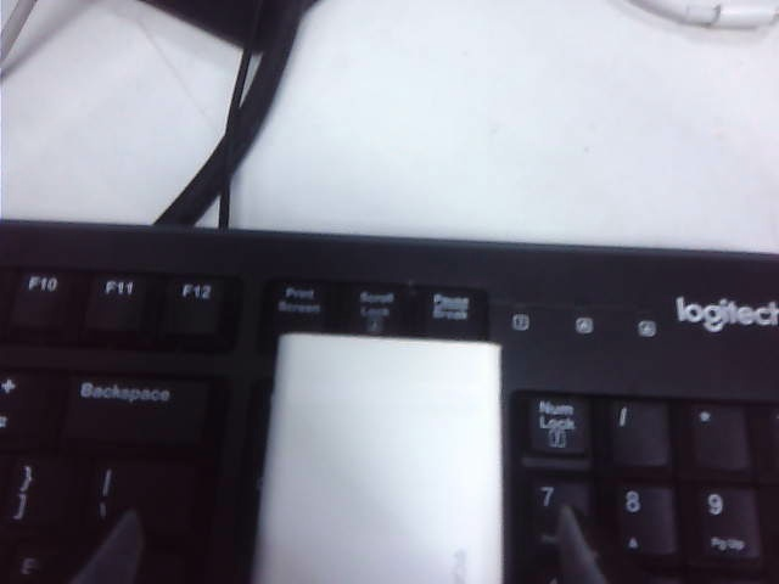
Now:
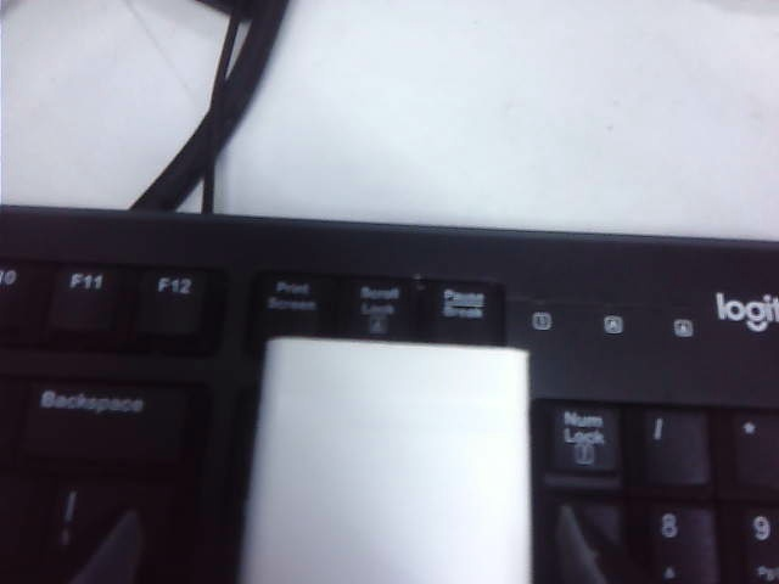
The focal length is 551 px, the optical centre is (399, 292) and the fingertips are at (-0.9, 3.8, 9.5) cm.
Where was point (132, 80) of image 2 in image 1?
[154, 108]
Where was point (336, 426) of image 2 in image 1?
[338, 407]
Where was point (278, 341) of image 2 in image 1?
[289, 336]
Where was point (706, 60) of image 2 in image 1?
[677, 89]
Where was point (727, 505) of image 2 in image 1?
[684, 484]
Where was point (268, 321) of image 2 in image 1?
[279, 322]
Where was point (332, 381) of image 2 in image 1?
[335, 369]
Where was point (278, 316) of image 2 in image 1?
[287, 318]
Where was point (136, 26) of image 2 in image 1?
[157, 57]
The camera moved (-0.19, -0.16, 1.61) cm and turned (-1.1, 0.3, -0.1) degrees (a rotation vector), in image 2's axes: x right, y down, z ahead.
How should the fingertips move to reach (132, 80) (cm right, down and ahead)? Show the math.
In image 1: (154, 108)
Lens distortion: small
Without the rotation = (154, 108) rotated by (1.1, -0.3, 0.1) degrees = (149, 95)
Shift in x = 149 − 132 = 17 px
Pixels from centre = 149 − 399 = -250 px
Depth = (focal length × move right − pixels from centre × move ahead) / shift = (551 × (-0.19) − (-250) × 1.61) / 17 = (-104.69 − (-402.5)) / 17 = 297.81 / 17 = 17.5 cm
Right of the camera = (x − centre x) × depth / focal length = (132 − 399) × 17.5 / 551 = -8.5 cm
Down from the camera = (y − centre y) × depth / focal length = (80 − 292) × 17.5 / 551 = -6.7 cm
From the fingertips = (right, down, depth) − fingertips = (-8.5, -6.7, 17.5) − (-0.9, 3.8, 9.5) = (-7.6, -10.5, 8.0) cm
Would the fingertips close on that exact spot? no
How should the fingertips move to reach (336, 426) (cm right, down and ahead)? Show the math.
In image 1: (338, 407)
Lens distortion: small
Without the rotation = (338, 407) rotated by (1.1, -0.3, 0.1) degrees = (335, 396)
Shift in y = 396 − 426 = -30 px
Pixels from centre = 396 − 292 = 104 px
Depth = (focal length × move down − pixels from centre × move ahead) / shift = (551 × (-0.16) − 104 × 1.61) / (-30) = (-88.16 − 167.44) / (-30) = -255.6 / (-30) = 8.5 cm
Right of the camera = (x − centre x) × depth / focal length = (336 − 399) × 8.5 / 551 = -1.0 cm
Down from the camera = (y − centre y) × depth / focal length = (426 − 292) × 8.5 / 551 = 2.1 cm
From the fingertips = (right, down, depth) − fingertips = (-1.0, 2.1, 8.5) − (-0.9, 3.8, 9.5) = (-0.1, -1.7, -1.0) cm
Would the fingertips close on that exact spot? no
